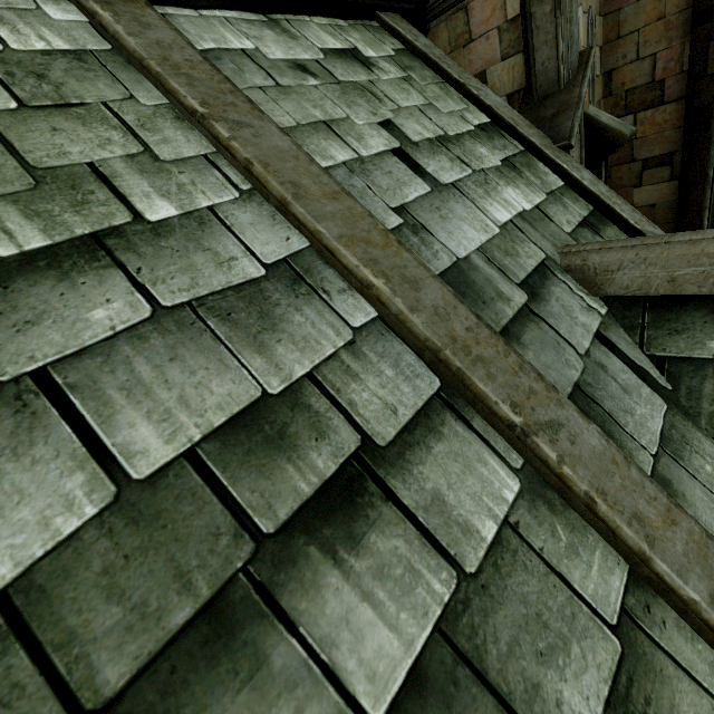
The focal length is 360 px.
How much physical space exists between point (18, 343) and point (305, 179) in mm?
2019

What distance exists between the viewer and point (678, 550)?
2152 millimetres

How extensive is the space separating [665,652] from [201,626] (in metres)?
2.43

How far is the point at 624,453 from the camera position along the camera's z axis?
7.90 ft

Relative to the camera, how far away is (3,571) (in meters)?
1.22

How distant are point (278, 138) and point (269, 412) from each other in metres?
2.24

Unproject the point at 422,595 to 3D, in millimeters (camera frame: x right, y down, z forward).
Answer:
(302, 1103, 1653)

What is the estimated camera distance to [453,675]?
5.07ft

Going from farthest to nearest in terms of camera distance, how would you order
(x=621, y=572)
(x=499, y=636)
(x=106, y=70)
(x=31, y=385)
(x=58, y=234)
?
(x=106, y=70) → (x=621, y=572) → (x=58, y=234) → (x=499, y=636) → (x=31, y=385)

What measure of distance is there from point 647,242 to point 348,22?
4.82m

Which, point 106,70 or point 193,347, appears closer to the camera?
point 193,347

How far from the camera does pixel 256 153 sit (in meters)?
2.63

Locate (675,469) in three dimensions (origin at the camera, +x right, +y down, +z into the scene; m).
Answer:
(2.44, 0.86, 2.73)

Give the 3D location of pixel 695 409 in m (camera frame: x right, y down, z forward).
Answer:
(2.99, 0.47, 3.15)

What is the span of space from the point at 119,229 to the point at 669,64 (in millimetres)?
9541

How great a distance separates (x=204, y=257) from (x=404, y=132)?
2916mm

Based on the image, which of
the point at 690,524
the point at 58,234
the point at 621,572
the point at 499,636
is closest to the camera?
the point at 499,636

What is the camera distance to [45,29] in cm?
265

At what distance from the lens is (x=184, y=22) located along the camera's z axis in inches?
134

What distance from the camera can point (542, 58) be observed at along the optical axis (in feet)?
17.3

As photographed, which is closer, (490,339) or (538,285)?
(490,339)

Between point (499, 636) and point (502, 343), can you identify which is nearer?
point (499, 636)

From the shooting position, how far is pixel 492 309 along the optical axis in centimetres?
289
